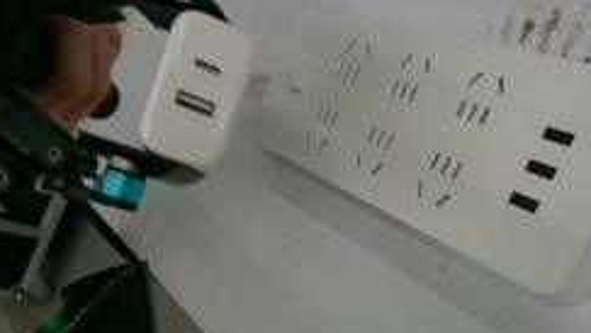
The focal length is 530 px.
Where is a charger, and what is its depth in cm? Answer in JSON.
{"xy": [200, 78], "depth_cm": 17.1}
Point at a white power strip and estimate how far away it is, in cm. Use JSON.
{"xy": [499, 144], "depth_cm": 21.6}
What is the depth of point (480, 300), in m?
0.239
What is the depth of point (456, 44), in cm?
24.1
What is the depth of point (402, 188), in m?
0.243
